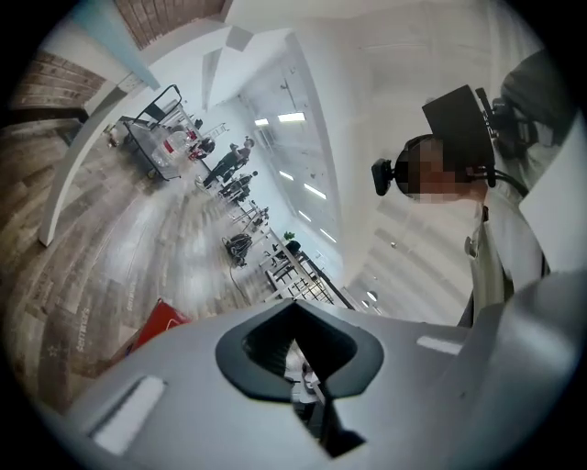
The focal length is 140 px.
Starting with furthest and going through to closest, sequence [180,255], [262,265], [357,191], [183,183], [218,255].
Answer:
[262,265] → [357,191] → [183,183] → [218,255] → [180,255]

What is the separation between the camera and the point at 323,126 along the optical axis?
163.8 centimetres

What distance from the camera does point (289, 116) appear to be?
301.1 cm

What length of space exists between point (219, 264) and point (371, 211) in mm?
3833

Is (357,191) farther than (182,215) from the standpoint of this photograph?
Yes

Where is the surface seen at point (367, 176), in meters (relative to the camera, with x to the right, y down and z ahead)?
(1.603, -1.212, 2.641)

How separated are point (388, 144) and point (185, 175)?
4.160 meters

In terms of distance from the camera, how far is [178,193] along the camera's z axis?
1627 millimetres

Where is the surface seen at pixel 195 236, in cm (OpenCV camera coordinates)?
(-114.6, 3.9, 144.9)

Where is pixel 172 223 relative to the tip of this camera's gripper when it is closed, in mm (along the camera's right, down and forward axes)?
(-1218, -151, 1035)

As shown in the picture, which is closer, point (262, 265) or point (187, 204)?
point (187, 204)

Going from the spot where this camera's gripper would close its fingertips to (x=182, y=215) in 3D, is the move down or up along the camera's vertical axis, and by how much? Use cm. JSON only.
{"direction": "up", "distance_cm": 27.2}

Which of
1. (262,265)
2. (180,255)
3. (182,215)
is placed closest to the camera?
(180,255)

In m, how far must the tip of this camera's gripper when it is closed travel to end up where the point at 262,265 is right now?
3.488

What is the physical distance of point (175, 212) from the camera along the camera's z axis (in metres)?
1.303

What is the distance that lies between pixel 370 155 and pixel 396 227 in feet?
7.558

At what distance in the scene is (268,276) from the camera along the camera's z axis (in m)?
3.080

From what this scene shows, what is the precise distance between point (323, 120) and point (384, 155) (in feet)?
5.885

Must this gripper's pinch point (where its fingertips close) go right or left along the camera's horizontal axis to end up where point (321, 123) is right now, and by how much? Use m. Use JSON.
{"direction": "right", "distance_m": 0.397}

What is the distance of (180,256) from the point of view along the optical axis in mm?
991

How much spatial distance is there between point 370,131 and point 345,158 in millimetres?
771

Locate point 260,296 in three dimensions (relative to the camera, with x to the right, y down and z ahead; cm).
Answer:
(-48.0, 97.1, 196.7)

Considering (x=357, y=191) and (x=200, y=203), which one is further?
(x=357, y=191)

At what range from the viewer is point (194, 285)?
93.6 cm

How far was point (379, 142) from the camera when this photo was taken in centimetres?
221.6

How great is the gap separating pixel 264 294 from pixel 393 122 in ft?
12.414

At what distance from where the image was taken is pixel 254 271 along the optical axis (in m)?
2.565
